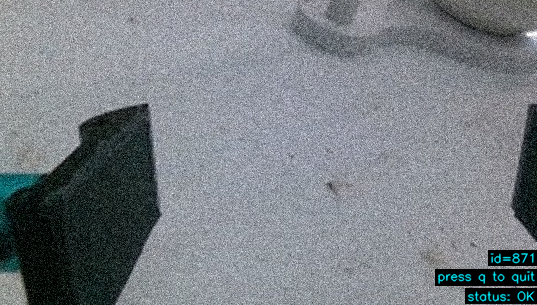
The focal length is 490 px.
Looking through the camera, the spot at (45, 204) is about 0.070 m away.
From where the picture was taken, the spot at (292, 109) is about 0.257 m away.
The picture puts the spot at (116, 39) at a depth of 0.267 m.
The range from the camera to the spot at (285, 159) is 0.227 m.
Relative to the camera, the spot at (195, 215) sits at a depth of 0.192 m.
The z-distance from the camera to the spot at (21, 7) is 0.268 m.
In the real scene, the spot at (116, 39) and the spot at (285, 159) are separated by 0.118 m, point to point.
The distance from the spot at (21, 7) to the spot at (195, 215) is 0.166 m.
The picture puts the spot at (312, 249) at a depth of 0.192 m.
